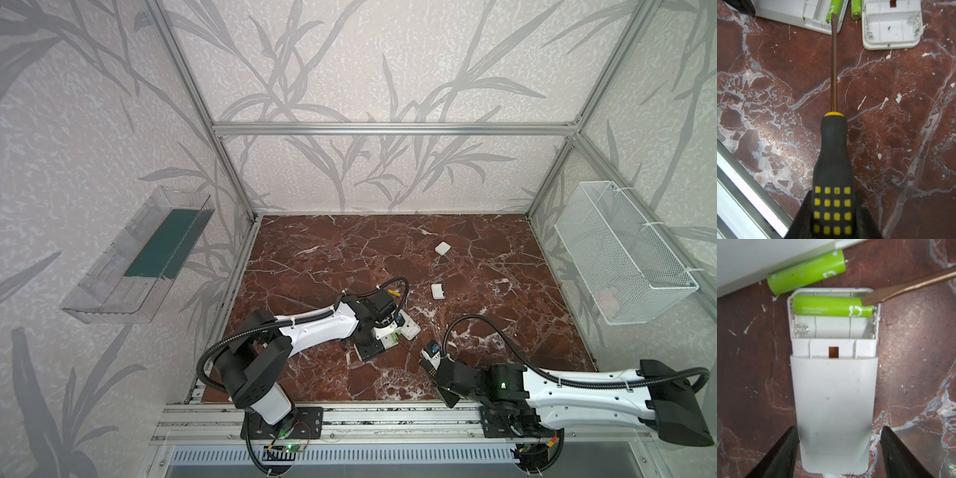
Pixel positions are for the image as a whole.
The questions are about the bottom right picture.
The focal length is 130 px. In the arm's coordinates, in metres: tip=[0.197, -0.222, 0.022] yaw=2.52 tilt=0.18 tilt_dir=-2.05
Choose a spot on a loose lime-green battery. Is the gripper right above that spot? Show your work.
Loose lime-green battery: pixel (806, 272)
Going straight down, the gripper lands at: (838, 417)
Offset right in the picture ≈ -0.017 m
Offset up in the picture ≈ 0.095 m
Picture right, in the arm's axes = (cos(yaw), sin(yaw)) = (cos(2.52), sin(2.52)) = (-0.813, 0.582)
Picture up, in the arm's axes = (-sin(yaw), cos(yaw)) = (-0.582, -0.813)
Move = offset right * picture right + offset up * picture up = -0.017 * (-0.813, 0.582) + 0.095 * (-0.582, -0.813) = (-0.041, -0.087) m
New position = tip + move = (0.197, -0.222) + (-0.041, -0.087) = (0.156, -0.309) m
Length of the move = sqrt((-0.041)^2 + (-0.087)^2) = 0.096 m
Lined up (within 0.02 m)? 0.096 >= 0.02, so no
